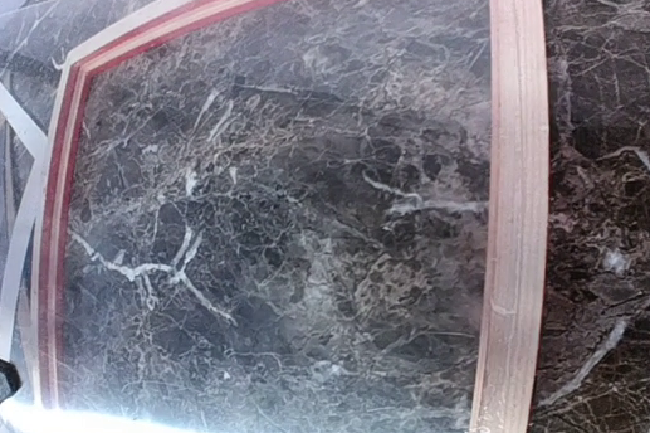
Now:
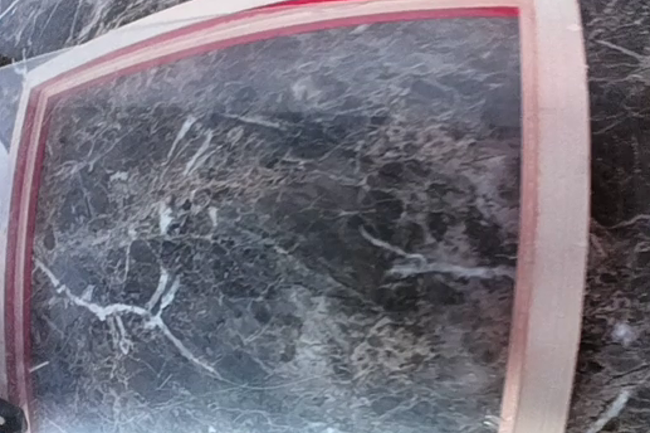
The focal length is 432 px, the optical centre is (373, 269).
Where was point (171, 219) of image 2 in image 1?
[196, 181]
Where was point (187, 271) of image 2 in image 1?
[209, 226]
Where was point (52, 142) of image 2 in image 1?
[89, 126]
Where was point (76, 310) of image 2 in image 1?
[108, 274]
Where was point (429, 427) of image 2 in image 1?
[428, 360]
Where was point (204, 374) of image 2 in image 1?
[221, 321]
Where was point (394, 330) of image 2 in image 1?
[393, 265]
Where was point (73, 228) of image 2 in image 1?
[108, 200]
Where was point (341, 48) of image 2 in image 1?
[345, 20]
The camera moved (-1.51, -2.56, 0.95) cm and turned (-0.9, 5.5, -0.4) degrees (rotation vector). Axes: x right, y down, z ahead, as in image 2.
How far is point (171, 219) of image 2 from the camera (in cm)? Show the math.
Match in image 1: (196, 181)
Lens distortion: too large to triangulate
Depth ~ 18.6 cm
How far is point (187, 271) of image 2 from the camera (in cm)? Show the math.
Match in image 1: (209, 226)
Lens distortion: too large to triangulate
Depth ~ 18.2 cm
